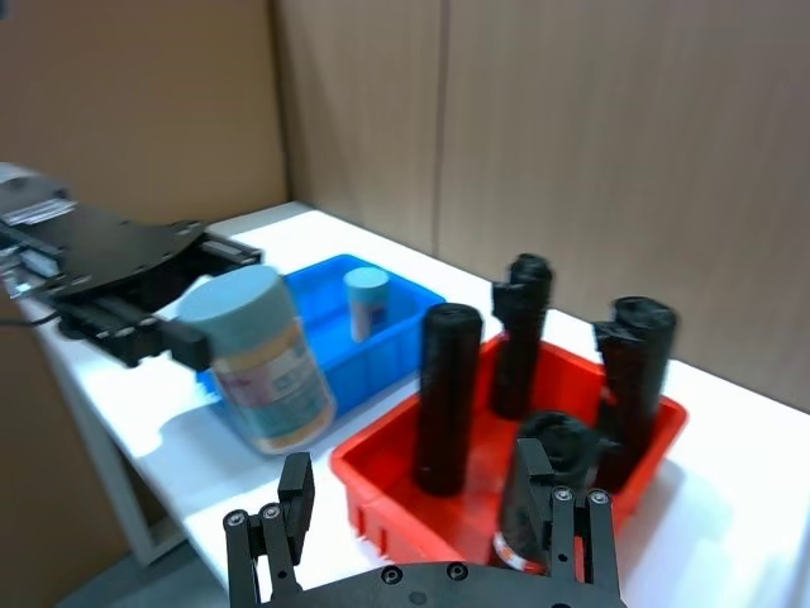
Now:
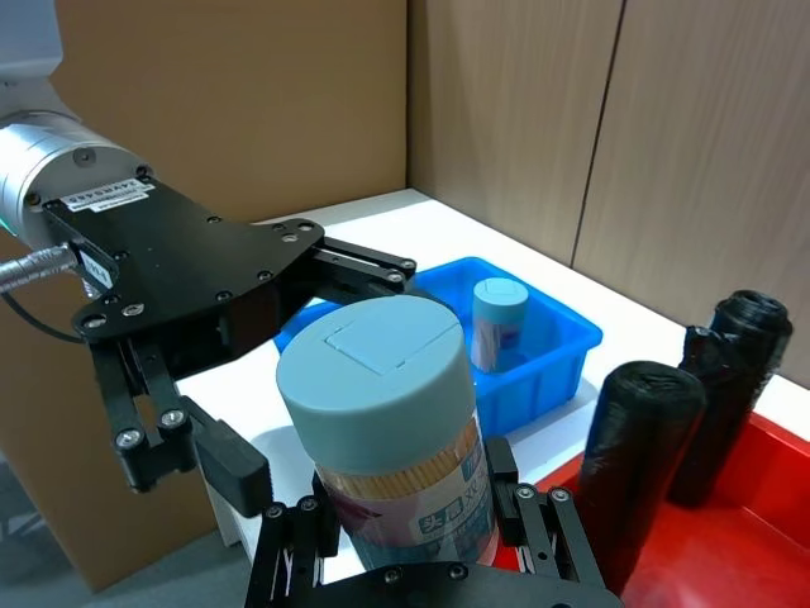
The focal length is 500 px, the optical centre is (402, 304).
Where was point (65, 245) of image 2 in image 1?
[13, 247]
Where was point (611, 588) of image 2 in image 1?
[454, 475]
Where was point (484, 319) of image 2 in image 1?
[355, 301]
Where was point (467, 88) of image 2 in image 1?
[332, 110]
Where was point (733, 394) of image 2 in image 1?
[526, 328]
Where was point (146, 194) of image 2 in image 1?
[69, 209]
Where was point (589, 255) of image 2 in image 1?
[446, 246]
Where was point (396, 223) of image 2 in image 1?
[281, 233]
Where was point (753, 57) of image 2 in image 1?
[535, 86]
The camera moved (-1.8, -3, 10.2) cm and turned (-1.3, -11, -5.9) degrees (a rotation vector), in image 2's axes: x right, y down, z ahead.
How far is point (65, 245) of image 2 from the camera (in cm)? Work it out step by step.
Match in image 1: (13, 247)
Lens distortion: small
With the camera's turn undone = (13, 247) rotated by (1.3, 11, 5.9) degrees = (155, 212)
Disparity in x = 155 − 65 = 90 px
Pixels from centre = 155 − 402 = -247 px
Depth = (focal length × move right − pixels from centre × move ahead) / disparity = (500 × (-1.8) − (-247) × 10.2) / 90 = (-900 − (-2519.4)) / 90 = 1619.4 / 90 = 18.0 cm
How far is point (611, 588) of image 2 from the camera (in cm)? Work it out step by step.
Match in image 1: (454, 475)
Lens distortion: small
With the camera's turn undone = (454, 475) rotated by (1.3, 11, 5.9) degrees = (535, 478)
Disparity in y = 478 − 588 = -110 px
Pixels from centre = 478 − 304 = 174 px
Depth = (focal length × move down − pixels from centre × move ahead) / disparity = (500 × (-3) − 174 × 10.2) / (-110) = (-1500 − 1774.8) / (-110) = -3274.8 / (-110) = 29.8 cm
